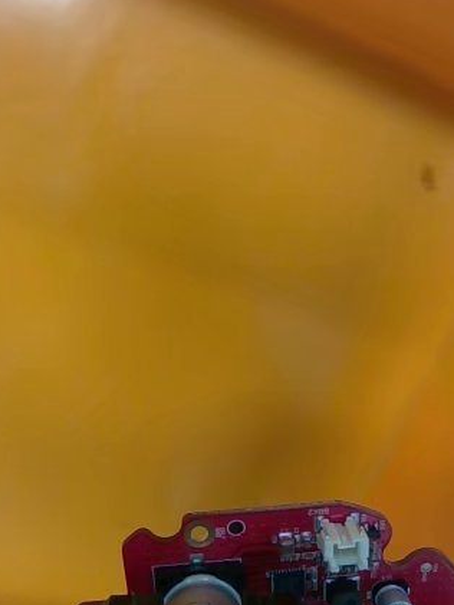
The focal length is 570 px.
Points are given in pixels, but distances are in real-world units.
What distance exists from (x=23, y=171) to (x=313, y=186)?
0.280 ft

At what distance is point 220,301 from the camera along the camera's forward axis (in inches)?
7.28

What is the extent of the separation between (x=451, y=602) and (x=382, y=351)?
0.313ft

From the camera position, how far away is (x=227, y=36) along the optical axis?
15.7cm

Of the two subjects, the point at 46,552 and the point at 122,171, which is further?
the point at 46,552

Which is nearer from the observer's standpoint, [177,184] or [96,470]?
[177,184]

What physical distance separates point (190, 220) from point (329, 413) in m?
0.089

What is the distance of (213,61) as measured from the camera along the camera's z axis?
15.9cm

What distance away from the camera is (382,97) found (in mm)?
170

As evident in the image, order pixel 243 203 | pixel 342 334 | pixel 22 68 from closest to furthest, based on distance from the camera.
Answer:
pixel 22 68 < pixel 243 203 < pixel 342 334

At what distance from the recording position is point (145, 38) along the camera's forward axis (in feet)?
0.505

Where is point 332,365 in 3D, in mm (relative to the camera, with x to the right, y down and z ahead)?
(37, 23, 201)

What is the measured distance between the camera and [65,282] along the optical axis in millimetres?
173

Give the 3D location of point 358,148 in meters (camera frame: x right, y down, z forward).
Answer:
(0.040, -0.046, 0.175)

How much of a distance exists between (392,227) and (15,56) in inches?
4.80

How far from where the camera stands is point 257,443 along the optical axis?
208 millimetres

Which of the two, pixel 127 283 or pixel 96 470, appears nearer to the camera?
pixel 127 283

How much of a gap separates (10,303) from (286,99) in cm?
10.2

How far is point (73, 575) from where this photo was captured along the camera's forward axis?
0.705ft

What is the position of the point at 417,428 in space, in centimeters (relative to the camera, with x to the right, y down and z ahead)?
(7.0, 4.7, 20.8)

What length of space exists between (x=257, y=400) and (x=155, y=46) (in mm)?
117

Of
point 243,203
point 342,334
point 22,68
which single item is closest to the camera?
point 22,68

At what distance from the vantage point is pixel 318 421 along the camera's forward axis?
209 mm
